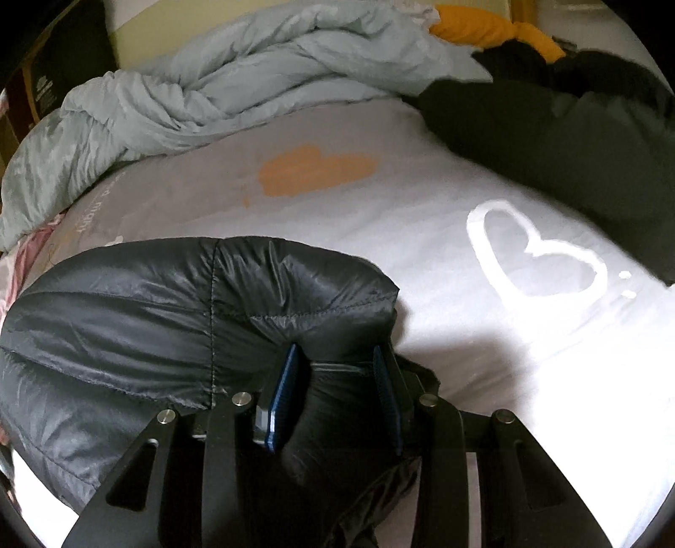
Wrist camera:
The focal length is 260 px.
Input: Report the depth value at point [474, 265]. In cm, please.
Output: 16.1cm
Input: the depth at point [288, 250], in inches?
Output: 5.1in
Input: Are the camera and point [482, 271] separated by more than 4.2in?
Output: yes
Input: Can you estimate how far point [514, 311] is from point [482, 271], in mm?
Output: 37mm
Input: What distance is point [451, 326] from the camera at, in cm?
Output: 13.8cm
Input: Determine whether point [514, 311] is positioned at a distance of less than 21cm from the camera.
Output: yes
